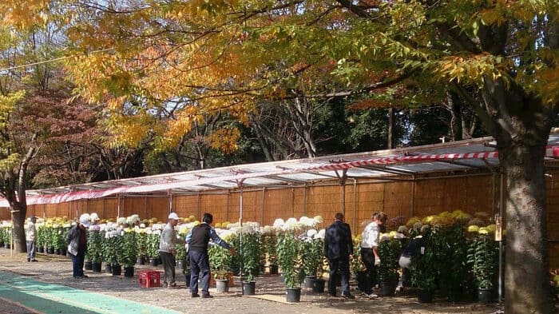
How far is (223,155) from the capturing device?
34438 mm

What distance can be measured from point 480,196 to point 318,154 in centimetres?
1408

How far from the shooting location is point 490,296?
40.0ft

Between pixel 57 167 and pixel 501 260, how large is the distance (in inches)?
1110

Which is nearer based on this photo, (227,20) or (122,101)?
(227,20)

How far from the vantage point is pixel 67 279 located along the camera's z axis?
1825 cm

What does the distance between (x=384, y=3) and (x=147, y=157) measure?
78.7 ft

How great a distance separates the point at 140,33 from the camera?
38.0ft

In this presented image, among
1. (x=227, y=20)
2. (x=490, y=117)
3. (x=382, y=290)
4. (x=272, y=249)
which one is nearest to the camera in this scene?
(x=490, y=117)

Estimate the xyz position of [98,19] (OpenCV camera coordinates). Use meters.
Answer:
(-2.77, -2.10, 10.45)

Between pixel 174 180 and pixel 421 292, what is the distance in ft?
36.7

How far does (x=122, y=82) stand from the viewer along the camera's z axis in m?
10.4

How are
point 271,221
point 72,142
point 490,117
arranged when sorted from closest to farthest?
point 490,117
point 271,221
point 72,142

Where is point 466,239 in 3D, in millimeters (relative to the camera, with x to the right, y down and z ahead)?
(3492, 1534, 12719)

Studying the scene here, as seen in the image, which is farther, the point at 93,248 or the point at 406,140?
the point at 406,140

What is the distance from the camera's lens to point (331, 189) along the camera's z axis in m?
18.8

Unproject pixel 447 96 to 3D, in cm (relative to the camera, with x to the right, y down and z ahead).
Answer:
(378, -137, 1536)

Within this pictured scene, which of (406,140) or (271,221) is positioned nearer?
(271,221)

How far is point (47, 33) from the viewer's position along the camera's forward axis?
2489 cm

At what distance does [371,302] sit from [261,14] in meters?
5.71

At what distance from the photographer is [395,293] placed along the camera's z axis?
46.4 ft

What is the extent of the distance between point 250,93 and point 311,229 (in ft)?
13.7

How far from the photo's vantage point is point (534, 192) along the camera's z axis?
8.58 m
